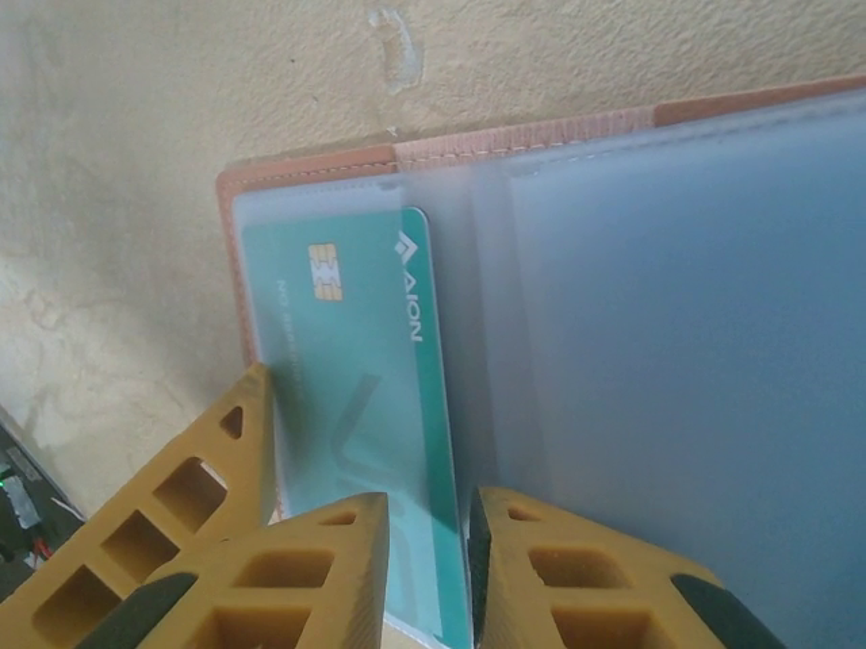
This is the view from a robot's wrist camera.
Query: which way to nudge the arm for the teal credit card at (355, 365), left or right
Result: left
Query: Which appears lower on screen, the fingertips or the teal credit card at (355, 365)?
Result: the fingertips
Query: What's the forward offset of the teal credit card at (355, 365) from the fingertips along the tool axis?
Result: 2.1 cm
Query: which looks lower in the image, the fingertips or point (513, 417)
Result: the fingertips
